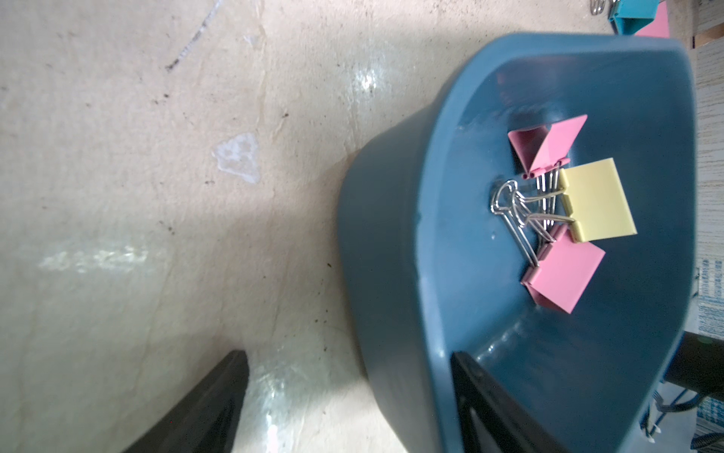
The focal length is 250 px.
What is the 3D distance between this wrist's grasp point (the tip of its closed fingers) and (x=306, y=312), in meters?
0.027

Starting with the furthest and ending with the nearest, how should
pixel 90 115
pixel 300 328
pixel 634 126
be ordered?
pixel 634 126, pixel 300 328, pixel 90 115

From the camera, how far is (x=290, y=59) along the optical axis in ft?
0.327

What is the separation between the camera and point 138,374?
79mm

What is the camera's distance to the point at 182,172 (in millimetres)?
84

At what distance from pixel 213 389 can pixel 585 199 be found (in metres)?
0.230

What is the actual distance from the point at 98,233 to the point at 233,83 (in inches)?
2.41

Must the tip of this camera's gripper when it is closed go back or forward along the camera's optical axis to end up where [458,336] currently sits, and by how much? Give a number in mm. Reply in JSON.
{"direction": "forward", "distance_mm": 49}

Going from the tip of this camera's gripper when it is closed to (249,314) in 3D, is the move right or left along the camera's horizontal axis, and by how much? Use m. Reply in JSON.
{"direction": "left", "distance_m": 0.040}

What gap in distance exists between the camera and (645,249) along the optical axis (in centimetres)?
17.2

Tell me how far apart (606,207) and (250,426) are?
9.23 inches

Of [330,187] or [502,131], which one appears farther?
[502,131]

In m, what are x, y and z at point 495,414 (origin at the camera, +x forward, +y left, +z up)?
(0.067, -0.037, -0.048)

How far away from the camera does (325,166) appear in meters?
0.107

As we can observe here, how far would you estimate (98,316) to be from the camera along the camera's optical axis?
2.95 inches

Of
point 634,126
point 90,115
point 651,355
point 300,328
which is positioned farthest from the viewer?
point 634,126

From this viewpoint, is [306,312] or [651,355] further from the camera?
[651,355]

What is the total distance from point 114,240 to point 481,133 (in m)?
0.170

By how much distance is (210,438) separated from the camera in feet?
0.257

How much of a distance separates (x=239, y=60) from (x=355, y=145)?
5.2cm

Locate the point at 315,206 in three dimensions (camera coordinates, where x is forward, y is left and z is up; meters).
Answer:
(0.105, 0.017, 0.006)

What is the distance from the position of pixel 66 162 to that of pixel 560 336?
0.809ft

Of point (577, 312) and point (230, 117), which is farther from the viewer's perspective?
point (577, 312)

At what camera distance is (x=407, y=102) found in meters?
0.126

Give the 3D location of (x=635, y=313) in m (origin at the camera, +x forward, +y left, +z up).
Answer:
(0.161, -0.178, -0.055)

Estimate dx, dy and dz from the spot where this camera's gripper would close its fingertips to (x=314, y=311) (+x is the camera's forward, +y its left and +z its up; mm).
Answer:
(11, 17, 16)

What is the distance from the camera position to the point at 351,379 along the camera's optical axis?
116mm
